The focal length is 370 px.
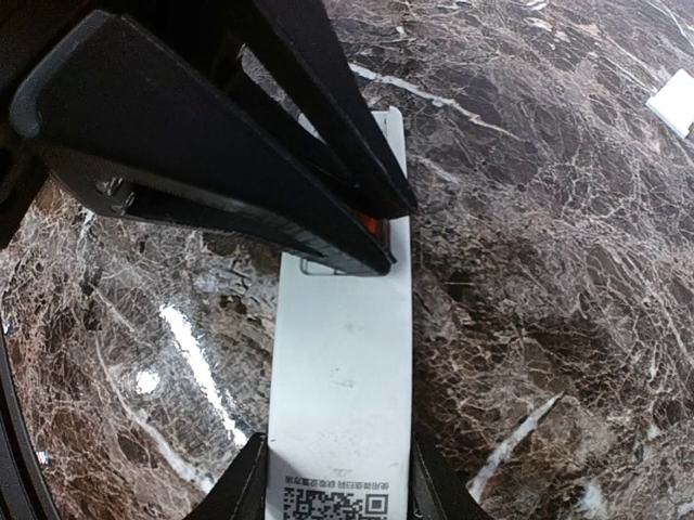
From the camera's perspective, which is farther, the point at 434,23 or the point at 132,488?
the point at 434,23

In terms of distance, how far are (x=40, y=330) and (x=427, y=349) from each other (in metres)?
0.164

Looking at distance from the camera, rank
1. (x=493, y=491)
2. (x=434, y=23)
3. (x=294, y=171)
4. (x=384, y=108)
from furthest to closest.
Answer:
1. (x=434, y=23)
2. (x=384, y=108)
3. (x=493, y=491)
4. (x=294, y=171)

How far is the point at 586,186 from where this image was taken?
0.119 meters

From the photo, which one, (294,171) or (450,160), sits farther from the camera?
(450,160)

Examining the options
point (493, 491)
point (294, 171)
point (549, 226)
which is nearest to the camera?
point (294, 171)

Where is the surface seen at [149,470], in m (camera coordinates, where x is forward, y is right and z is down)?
(0.103, -0.065, 0.072)

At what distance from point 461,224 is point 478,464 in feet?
0.252

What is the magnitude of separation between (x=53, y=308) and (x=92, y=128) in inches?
5.58

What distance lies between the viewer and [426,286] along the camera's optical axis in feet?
0.376

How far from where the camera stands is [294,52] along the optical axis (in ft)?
0.185

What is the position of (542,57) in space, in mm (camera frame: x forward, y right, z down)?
(147, 103, -101)

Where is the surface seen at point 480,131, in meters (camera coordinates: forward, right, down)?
(0.134, 0.057, -0.051)

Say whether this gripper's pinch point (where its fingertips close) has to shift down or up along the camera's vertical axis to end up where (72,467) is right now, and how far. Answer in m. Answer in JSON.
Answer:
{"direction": "down", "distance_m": 0.030}

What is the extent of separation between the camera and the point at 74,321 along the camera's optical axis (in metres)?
0.129

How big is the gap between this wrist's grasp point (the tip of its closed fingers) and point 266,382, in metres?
0.031

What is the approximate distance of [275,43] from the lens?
55 mm

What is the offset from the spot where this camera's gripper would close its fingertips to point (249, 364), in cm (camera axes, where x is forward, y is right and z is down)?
(1.9, -2.8, -1.9)

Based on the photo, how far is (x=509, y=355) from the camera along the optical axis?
4.02 inches

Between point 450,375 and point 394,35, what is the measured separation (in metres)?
0.161

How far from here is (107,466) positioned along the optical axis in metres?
0.104

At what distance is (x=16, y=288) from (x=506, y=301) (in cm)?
22.1

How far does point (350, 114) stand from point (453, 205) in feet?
0.220

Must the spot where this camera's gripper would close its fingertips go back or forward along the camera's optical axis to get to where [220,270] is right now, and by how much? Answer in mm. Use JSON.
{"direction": "forward", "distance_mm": 34}

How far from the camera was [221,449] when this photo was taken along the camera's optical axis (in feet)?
0.340

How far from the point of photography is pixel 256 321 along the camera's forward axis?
0.118 meters

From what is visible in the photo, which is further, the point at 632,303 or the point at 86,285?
the point at 86,285
